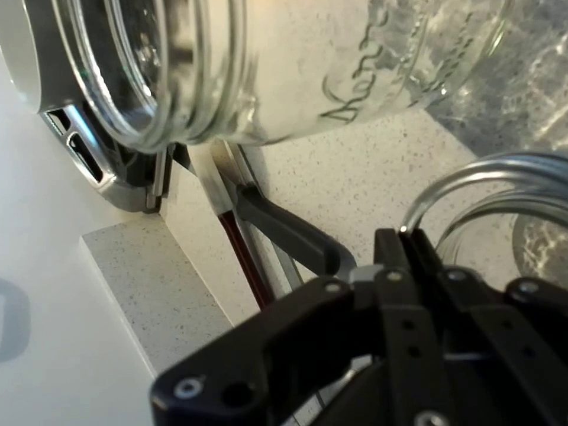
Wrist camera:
Camera distance of the point at <247, 45>? Measure in centimeters. Leave out the unit. 11.6
Quick one: depth of the point at <484, 247>? Measure in centimeters. Leave out the unit. 24.0
distance from camera to the point at <546, 398>? Measure in centimeters. Leave out the unit. 7.0
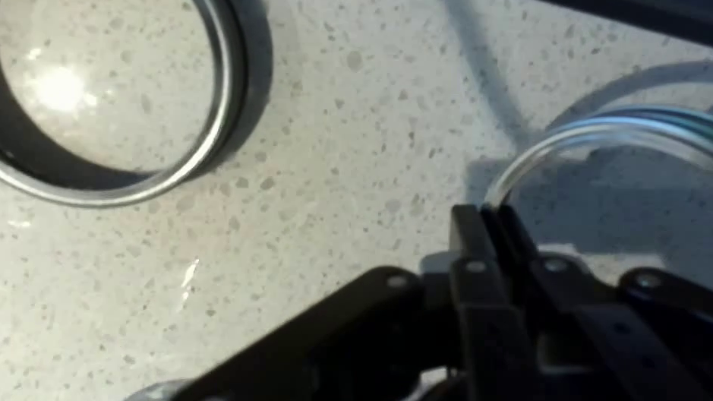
Camera distance of the point at <668, 109>? Measure in centimeters. Leave out the unit. 15.5
Quick one: depth of the point at <676, 387>? Measure in centimeters. Leave out the unit. 8.0
distance from camera to the point at <371, 78>? Measure in centimeters. Leave out the unit. 17.5
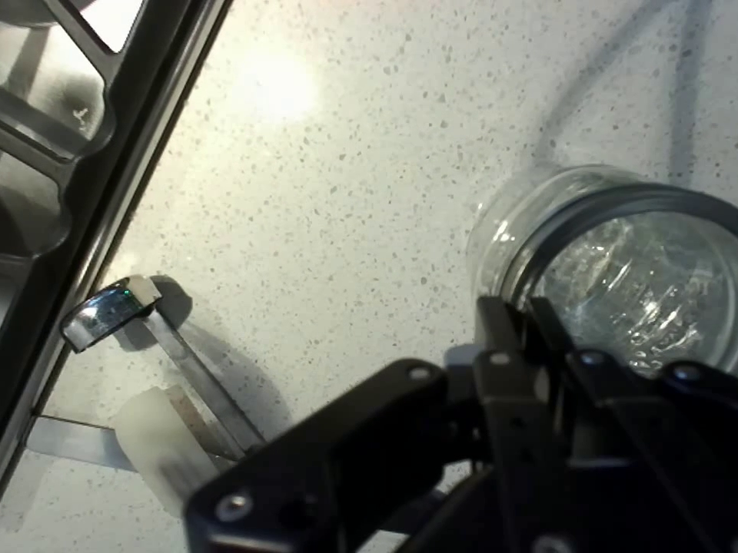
Camera distance of the point at <107, 382>? Measure in centimeters. Leave out the unit. 39.1
Quick one: depth of the point at <391, 243>? Measure in centimeters. Leave out the unit. 34.1
distance from camera to the point at <251, 514>? Measure in centimeters. Leave out the unit. 8.4
